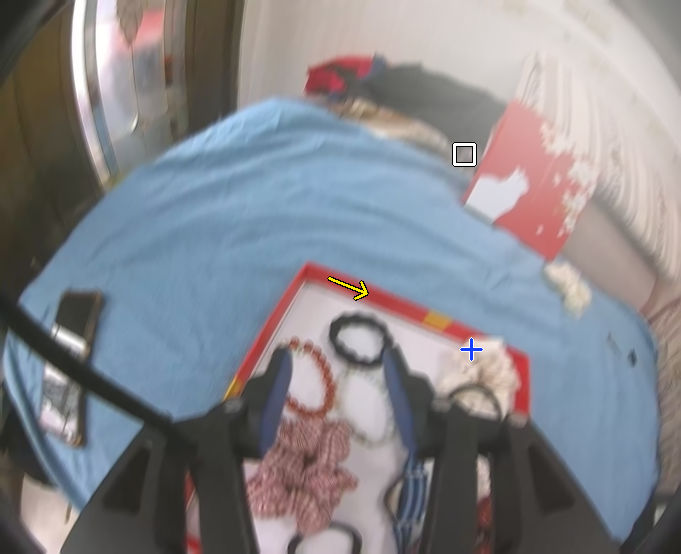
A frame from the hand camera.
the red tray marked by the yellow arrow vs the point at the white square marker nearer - The red tray marked by the yellow arrow
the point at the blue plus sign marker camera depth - 207 millimeters
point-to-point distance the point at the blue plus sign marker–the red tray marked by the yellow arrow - 110 millimeters
